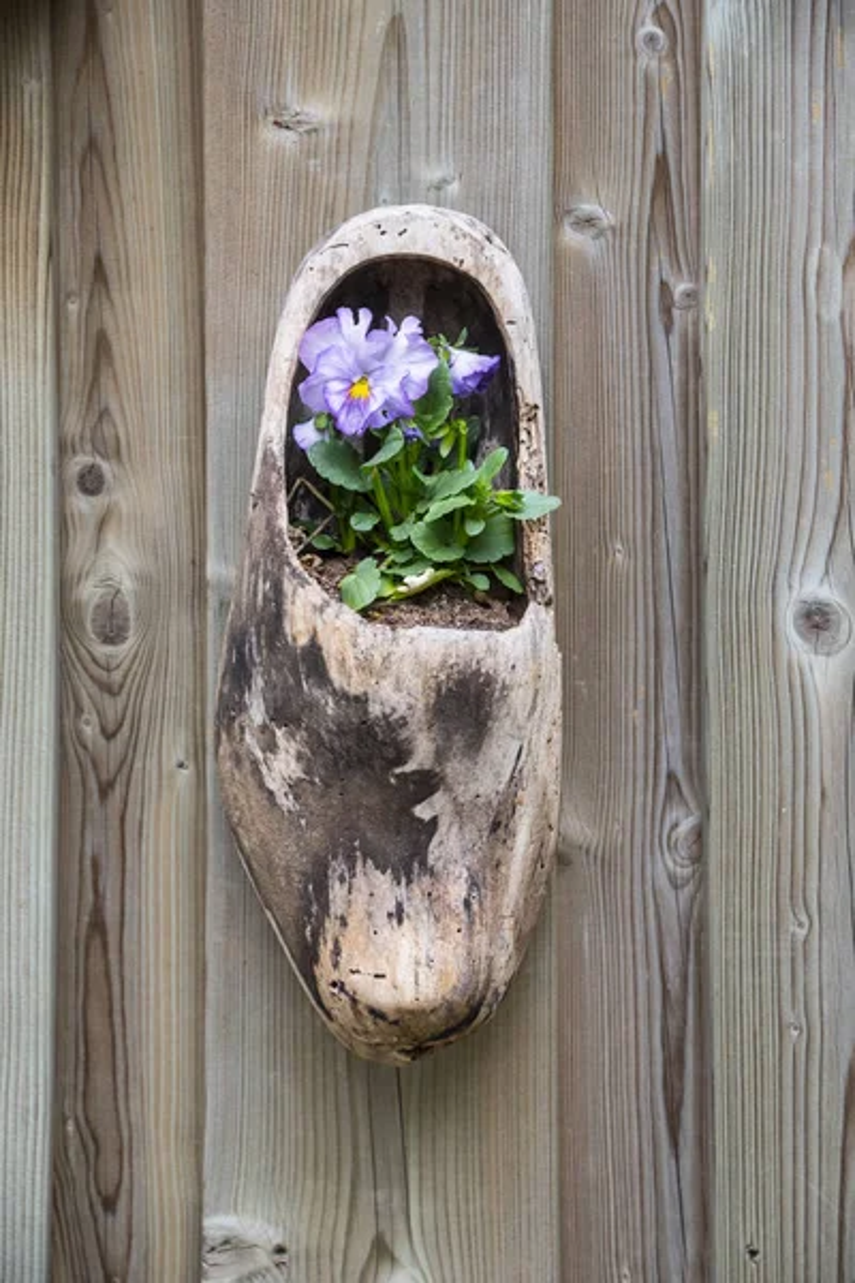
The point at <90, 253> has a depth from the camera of 723 mm.
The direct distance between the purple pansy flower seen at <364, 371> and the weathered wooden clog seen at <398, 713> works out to 117 mm.
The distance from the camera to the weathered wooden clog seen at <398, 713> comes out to 630 mm.
